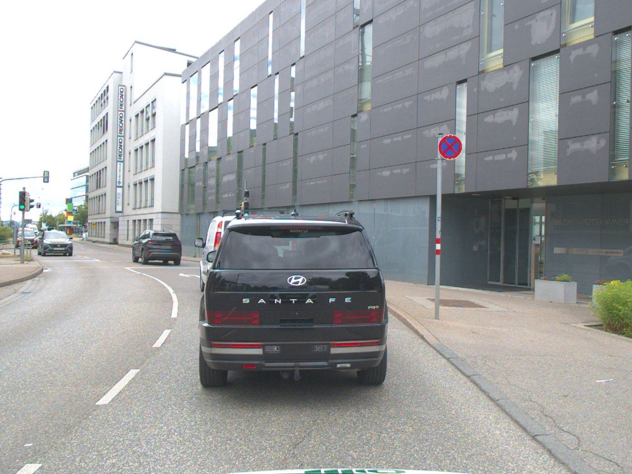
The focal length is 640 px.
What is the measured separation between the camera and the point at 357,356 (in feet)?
18.8

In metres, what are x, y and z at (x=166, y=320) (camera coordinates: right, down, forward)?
(-2.66, 1.42, 11.43)

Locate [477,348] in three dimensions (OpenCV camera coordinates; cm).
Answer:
(215, 141, 845)

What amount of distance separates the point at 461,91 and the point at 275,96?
14742mm

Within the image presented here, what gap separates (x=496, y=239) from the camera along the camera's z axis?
2174cm

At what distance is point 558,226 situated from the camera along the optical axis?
19.3 meters

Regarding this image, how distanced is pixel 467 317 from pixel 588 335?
213cm

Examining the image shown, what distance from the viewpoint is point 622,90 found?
1419 centimetres

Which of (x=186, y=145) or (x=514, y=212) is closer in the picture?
(x=514, y=212)

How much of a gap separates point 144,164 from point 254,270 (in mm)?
58951

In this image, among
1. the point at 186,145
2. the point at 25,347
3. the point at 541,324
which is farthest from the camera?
the point at 186,145

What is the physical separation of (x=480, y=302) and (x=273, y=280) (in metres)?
9.51

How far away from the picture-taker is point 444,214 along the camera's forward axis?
820 inches

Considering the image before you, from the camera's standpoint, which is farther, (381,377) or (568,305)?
(568,305)

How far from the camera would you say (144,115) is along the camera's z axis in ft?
203

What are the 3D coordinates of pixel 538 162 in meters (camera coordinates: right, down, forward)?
(5.74, -1.85, 16.41)

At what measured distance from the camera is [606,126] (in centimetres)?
1438

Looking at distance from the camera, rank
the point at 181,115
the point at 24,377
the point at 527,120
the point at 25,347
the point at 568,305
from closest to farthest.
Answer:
the point at 24,377 < the point at 25,347 < the point at 568,305 < the point at 527,120 < the point at 181,115

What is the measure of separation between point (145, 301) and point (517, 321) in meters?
8.39

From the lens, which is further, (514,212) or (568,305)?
(514,212)

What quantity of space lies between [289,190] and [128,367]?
23107mm

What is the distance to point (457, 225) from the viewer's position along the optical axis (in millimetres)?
20994

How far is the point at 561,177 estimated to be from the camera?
15486 mm
